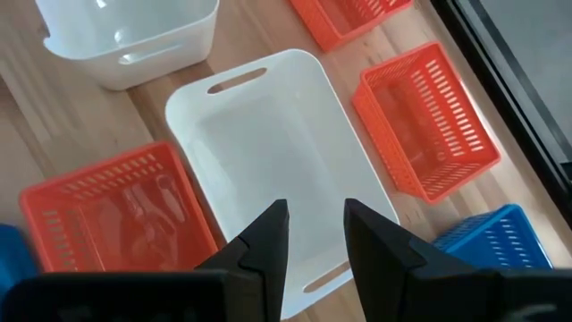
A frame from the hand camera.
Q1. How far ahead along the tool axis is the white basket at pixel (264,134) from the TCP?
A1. About 214 mm

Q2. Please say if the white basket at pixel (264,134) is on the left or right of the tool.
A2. Left

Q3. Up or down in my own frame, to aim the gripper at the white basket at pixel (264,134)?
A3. Down

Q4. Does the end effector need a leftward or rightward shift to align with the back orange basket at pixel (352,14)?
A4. Right

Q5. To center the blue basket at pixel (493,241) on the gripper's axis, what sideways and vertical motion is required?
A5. 230 mm to the right, 151 mm down

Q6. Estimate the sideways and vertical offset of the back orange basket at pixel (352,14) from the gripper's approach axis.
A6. 67 mm to the right, 102 mm up

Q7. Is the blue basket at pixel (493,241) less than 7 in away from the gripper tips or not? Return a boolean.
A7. False

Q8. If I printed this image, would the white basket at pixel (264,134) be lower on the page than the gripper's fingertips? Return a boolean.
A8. False

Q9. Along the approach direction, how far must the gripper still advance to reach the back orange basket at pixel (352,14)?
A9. About 314 mm

